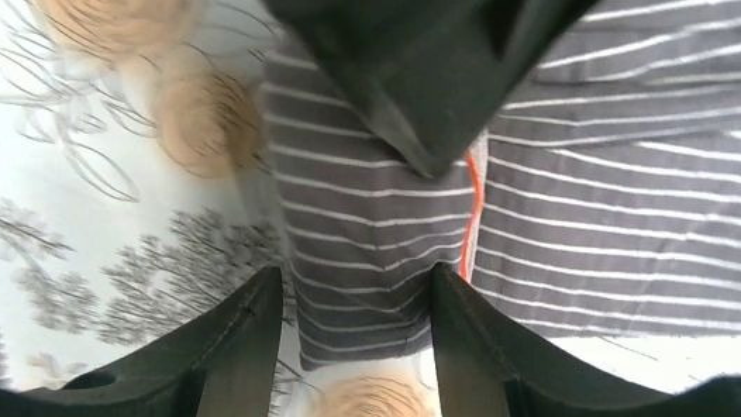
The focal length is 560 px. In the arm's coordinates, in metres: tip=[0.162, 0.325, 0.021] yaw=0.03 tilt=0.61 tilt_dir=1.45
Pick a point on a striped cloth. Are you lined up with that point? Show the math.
Striped cloth: at (648, 192)
Going straight down, the gripper lands at: (354, 280)
Error right in the picture ≈ 0.089 m
Error up in the picture ≈ 0.020 m
Picture right, in the arm's axes = (cos(yaw), sin(yaw)) = (cos(0.03), sin(0.03)) = (1.000, 0.030)
Picture up, in the arm's axes = (-sin(yaw), cos(yaw)) = (-0.030, 1.000)
Move = error right × picture right + error up × picture up = 0.089 × (1.000, 0.030) + 0.020 × (-0.030, 1.000) = (0.088, 0.023) m
New position = tip + move = (0.162, 0.325) + (0.088, 0.023) = (0.250, 0.348) m
Length of the move = √(0.088² + 0.023²) = 0.091 m
Lined up (within 0.02 m)? 0.091 ≥ 0.02, so no
